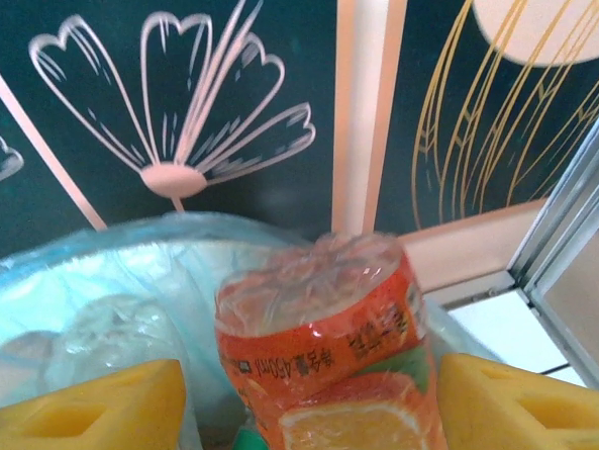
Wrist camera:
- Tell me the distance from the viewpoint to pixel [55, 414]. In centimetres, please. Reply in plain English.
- The distance from the camera to pixel [55, 414] is 7 centimetres.
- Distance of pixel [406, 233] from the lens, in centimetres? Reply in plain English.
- Pixel [406, 233] is at a depth of 40 centimetres.
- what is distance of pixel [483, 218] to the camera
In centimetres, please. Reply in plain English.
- Pixel [483, 218] sits 42 centimetres from the camera.
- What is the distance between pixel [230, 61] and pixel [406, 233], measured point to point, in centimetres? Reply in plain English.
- Pixel [406, 233] lies at a distance from pixel [230, 61] of about 25 centimetres.
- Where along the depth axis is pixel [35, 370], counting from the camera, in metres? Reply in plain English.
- Along the camera's viewing axis, pixel [35, 370] is 0.17 metres out.
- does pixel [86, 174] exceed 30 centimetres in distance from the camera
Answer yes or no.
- No
